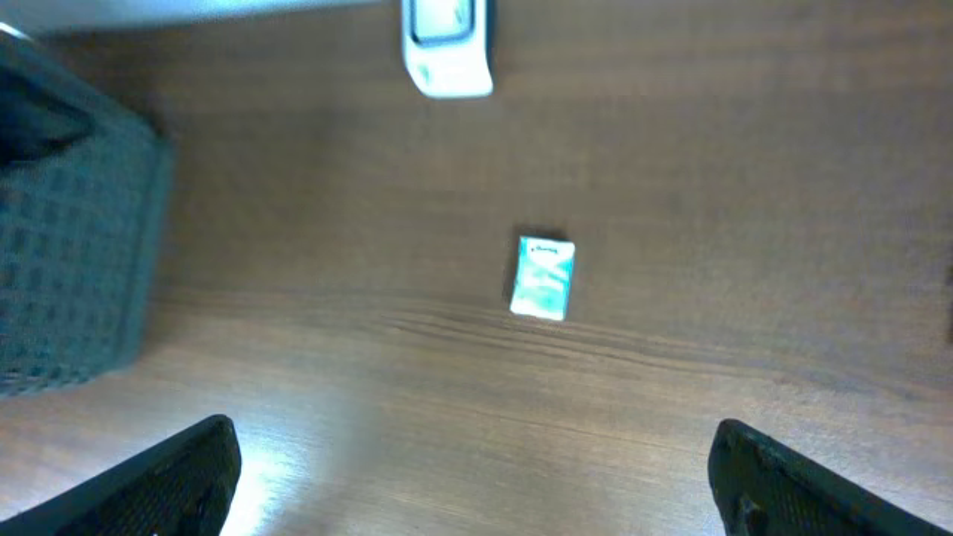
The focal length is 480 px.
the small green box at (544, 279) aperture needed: 5.6 centimeters
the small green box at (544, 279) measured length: 7.8 centimeters
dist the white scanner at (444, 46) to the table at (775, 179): 35.0 centimeters
